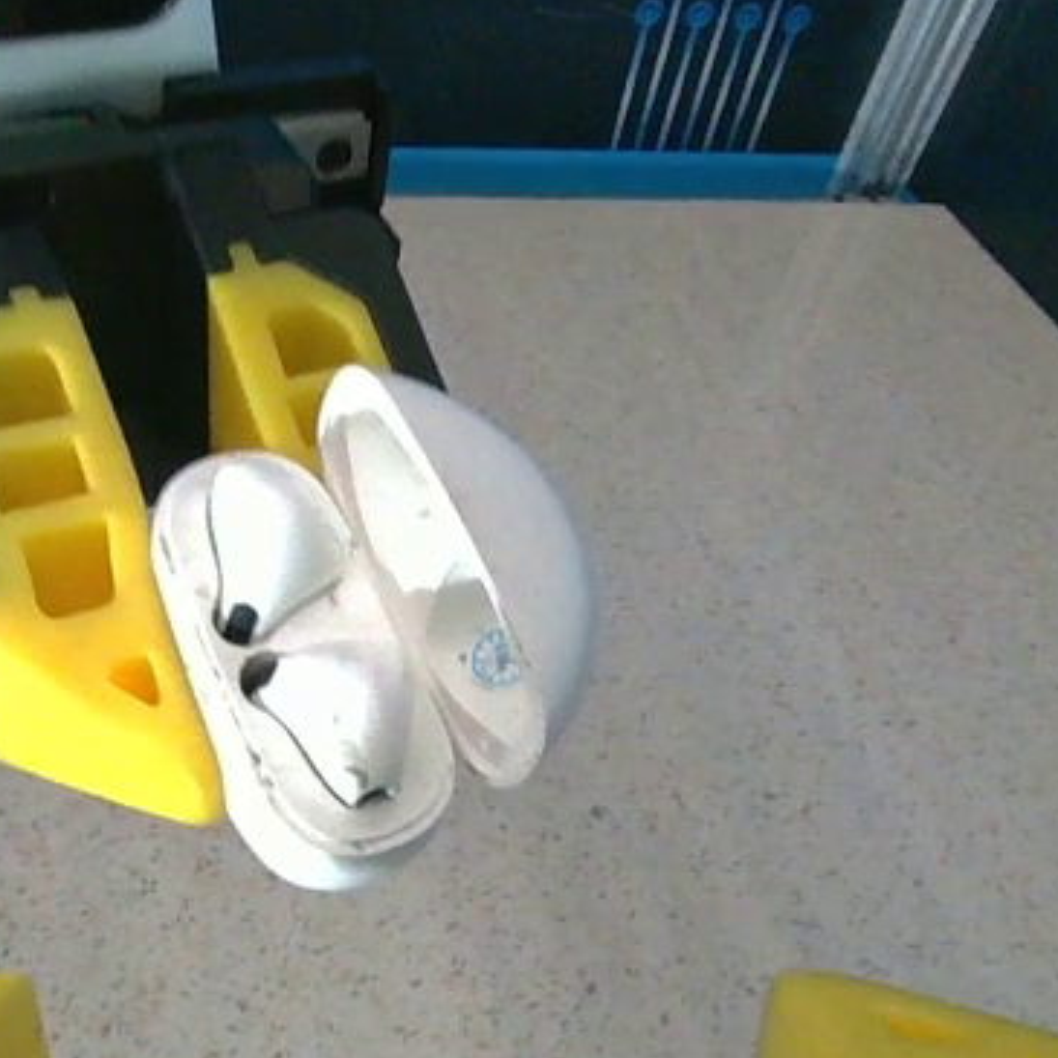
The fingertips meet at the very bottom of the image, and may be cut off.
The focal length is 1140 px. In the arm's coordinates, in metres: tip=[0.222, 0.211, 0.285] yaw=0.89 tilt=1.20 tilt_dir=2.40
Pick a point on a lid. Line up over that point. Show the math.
Lid: pixel (442, 595)
Where the gripper would land: below the image
Gap right in the image ≈ 0.003 m
Gap up in the image ≈ 0.042 m
Image right, in the arm's axes = (cos(yaw), sin(yaw)) = (cos(0.89), sin(0.89)) = (0.629, 0.777)
Image up, in the arm's axes = (-sin(yaw), cos(yaw)) = (-0.777, 0.629)
Move = gap right × image right + gap up × image up = 0.003 × (0.629, 0.777) + 0.042 × (-0.777, 0.629) = (-0.031, 0.029) m
Target = tip + move = (0.222, 0.211) + (-0.031, 0.029) = (0.191, 0.240) m
Distance to move = √((-0.031)² + 0.029²) = 0.042 m
Lined up already (within 0.02 m)? 0.042 ≥ 0.02, so no
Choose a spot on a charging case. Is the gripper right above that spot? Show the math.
Charging case: pixel (433, 502)
Where the gripper would land: below the image
Gap right in the image ≈ 0.001 m
Gap up in the image ≈ 0.050 m
Image right, in the arm's axes = (cos(yaw), sin(yaw)) = (cos(0.89), sin(0.89)) = (0.629, 0.777)
Image up, in the arm's axes = (-sin(yaw), cos(yaw)) = (-0.777, 0.629)
Move = gap right × image right + gap up × image up = 0.001 × (0.629, 0.777) + 0.050 × (-0.777, 0.629) = (-0.038, 0.032) m
Target = tip + move = (0.222, 0.211) + (-0.038, 0.032) = (0.184, 0.243) m
Distance to move = √((-0.038)² + 0.032²) = 0.050 m
Lined up (within 0.02 m)? 0.050 ≥ 0.02, so no
